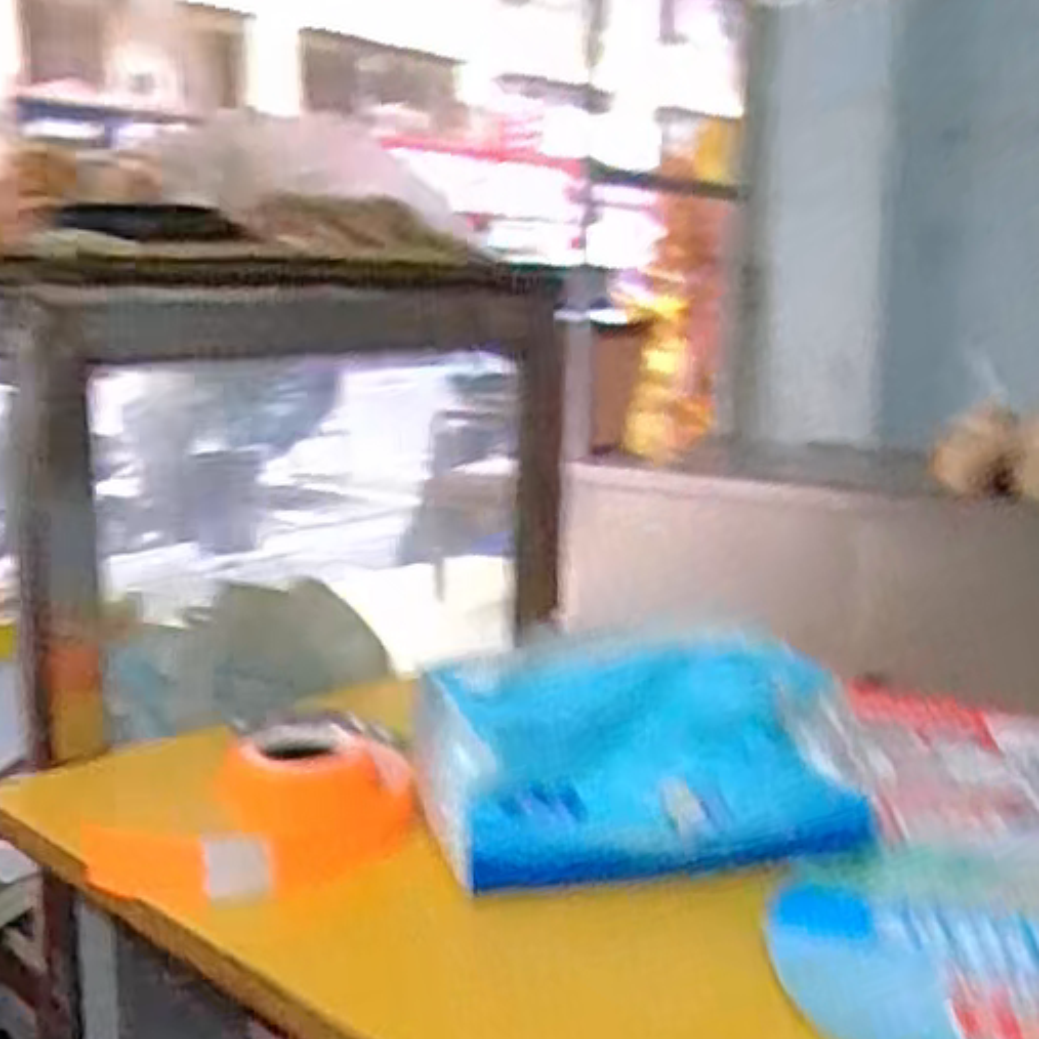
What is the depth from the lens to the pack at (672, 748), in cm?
46.4
